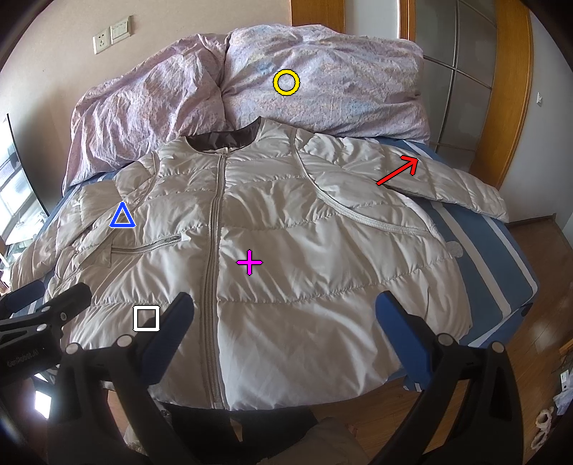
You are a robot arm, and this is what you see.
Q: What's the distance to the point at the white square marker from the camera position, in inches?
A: about 6.4 inches
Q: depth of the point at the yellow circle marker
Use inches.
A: about 18.2 inches
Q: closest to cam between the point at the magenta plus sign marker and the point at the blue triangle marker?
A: the point at the magenta plus sign marker
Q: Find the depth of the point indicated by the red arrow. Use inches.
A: about 15.5 inches
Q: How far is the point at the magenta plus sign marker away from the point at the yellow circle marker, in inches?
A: about 18.9 inches
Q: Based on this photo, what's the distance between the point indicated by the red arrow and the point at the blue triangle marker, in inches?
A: about 22.1 inches
